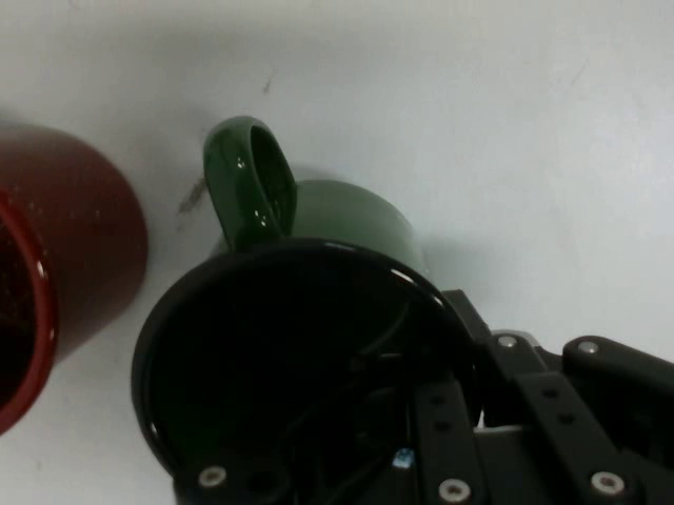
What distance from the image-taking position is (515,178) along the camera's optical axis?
0.25 m

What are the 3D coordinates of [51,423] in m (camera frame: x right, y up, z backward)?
(-0.124, -0.075, -0.279)

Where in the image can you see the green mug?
[358, 216]

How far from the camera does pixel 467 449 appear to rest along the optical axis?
0.340ft

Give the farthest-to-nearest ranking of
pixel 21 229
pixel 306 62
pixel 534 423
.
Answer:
pixel 306 62
pixel 21 229
pixel 534 423

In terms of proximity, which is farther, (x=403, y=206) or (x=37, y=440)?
(x=37, y=440)

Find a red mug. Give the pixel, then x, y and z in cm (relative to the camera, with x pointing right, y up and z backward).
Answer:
(79, 237), at (-7.9, 0.4, -19.6)

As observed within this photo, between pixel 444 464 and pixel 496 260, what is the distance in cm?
16.6

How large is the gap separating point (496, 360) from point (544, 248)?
4.97 inches

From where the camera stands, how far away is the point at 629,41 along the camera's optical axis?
0.24m

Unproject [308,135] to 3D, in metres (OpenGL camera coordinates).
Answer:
(-0.012, 0.046, -0.249)

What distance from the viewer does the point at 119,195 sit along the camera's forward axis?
0.784 ft

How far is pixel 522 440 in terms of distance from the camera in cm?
11.3

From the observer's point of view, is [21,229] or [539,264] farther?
[539,264]

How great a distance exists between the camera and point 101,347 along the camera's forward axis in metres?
0.27

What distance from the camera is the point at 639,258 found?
254 millimetres

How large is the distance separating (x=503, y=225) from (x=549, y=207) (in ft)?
0.06

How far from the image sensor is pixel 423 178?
9.86 inches

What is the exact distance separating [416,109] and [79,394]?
0.607 ft
